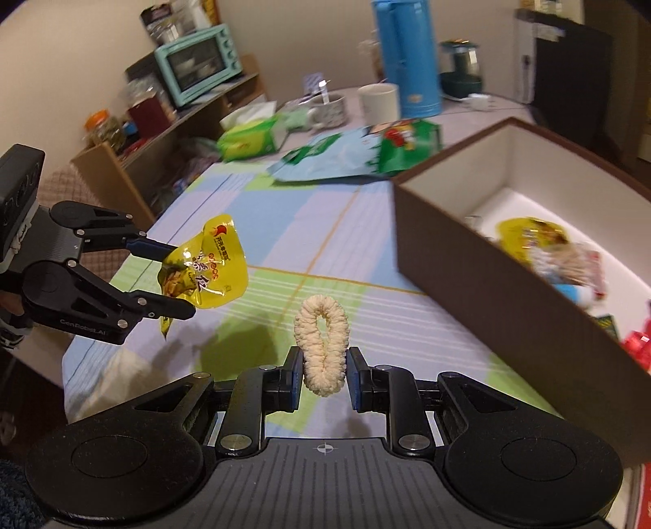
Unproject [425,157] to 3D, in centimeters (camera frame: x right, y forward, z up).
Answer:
(14.1, 38.7, 17.6)

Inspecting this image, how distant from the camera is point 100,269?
872 mm

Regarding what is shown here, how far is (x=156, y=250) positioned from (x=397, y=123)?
39.0 cm

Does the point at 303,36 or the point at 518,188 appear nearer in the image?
the point at 518,188

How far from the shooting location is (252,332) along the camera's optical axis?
1.074 feet

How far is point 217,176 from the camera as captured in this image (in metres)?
0.596

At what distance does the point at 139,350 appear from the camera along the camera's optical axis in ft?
1.131

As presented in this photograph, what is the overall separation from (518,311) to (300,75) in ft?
4.737

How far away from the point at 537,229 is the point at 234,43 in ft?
5.113

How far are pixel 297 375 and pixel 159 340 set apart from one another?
12.46 inches

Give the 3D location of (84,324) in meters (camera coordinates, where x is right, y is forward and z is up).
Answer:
(-0.152, 0.146, -0.027)

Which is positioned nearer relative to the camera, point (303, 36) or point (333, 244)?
point (333, 244)

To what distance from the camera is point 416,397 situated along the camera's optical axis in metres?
0.076

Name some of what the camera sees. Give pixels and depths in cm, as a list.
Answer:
- brown box [480, 260]: 20.6 cm
- mint oven [195, 63]: 100.9 cm
- green tissue pack [252, 138]: 58.2 cm
- cream hair scrunchie [321, 344]: 14.5 cm
- blue thermos [409, 53]: 48.3 cm

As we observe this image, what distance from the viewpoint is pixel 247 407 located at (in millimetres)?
72

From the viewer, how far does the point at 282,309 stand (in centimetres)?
33.9

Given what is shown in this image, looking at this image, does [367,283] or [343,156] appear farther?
[343,156]

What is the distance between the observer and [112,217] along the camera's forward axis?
0.221 meters
